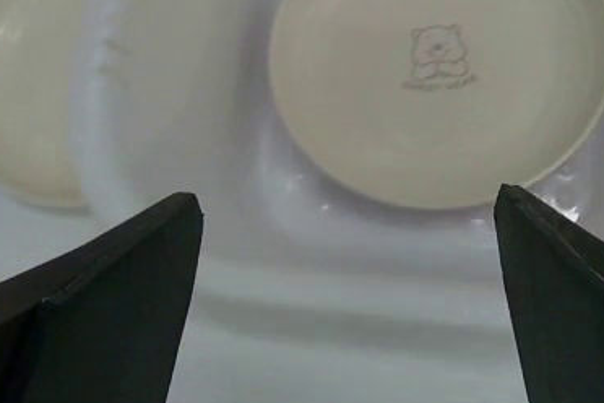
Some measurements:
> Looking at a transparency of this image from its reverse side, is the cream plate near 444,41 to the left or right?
left
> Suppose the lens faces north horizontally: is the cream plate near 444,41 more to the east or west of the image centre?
east
